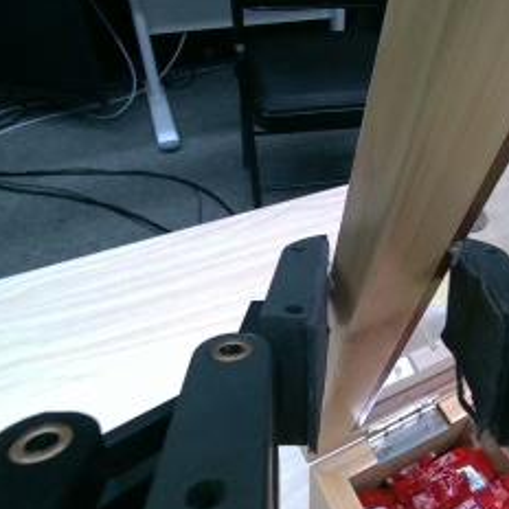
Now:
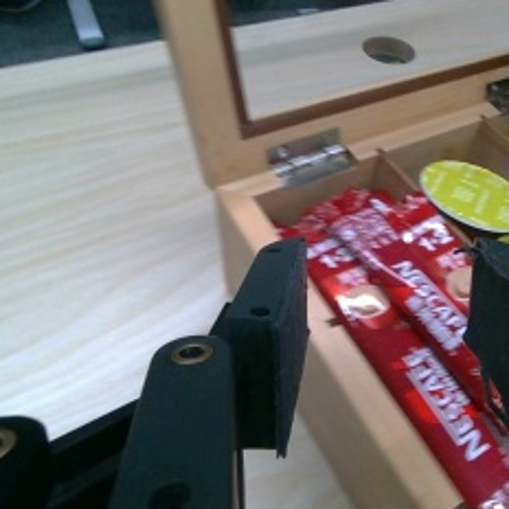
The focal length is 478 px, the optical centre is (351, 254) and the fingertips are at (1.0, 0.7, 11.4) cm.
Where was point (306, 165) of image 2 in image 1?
[397, 428]
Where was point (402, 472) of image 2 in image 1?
out of view
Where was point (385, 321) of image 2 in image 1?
out of view
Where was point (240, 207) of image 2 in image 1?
[334, 488]
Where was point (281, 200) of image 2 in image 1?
[373, 475]
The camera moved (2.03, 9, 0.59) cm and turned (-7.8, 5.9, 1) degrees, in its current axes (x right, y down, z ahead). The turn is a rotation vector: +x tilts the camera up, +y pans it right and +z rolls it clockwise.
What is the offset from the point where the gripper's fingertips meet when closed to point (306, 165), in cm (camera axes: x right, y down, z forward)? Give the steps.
Same point in image 1: (397, 428)
Lens distortion: small
With the camera's turn undone = (397, 428) rotated by (7.8, -5.9, -1) degrees = (349, 356)
Disparity in y = 356 - 165 = 191 px
Pixels from centre = 356 - 254 = 102 px
Depth = (focal length × move down - pixels from centre × move ahead) / disparity = (478 × 9 - 102 × 0.59) / 191 = (4302 - 60.18) / 191 = 4241.82 / 191 = 22.2 cm
Right of the camera = (x - centre x) × depth / focal length = (306 - 351) × 22.2 / 478 = -2.1 cm
Down from the camera = (y - centre y) × depth / focal length = (165 - 254) × 22.2 / 478 = -4.1 cm
Offset = (right, down, depth) - fingertips = (-2.1, -4.1, 22.2) - (1.0, 0.7, 11.4) = (-3.1, -4.8, 10.8) cm
Between the fingers? no
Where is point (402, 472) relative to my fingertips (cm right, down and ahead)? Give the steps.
Same point in image 1: out of view, so can't triangulate
Depth by eye ≈ 13.8 cm
Right of the camera = (x - centre x) × depth / focal length = (402 - 351) × 13.8 / 478 = 1.5 cm
Down from the camera = (y - centre y) × depth / focal length = (472 - 254) × 13.8 / 478 = 6.3 cm
Offset = (right, down, depth) - fingertips = (1.5, 6.3, 13.8) - (1.0, 0.7, 11.4) = (0.5, 5.6, 2.4) cm
Between the fingers? no
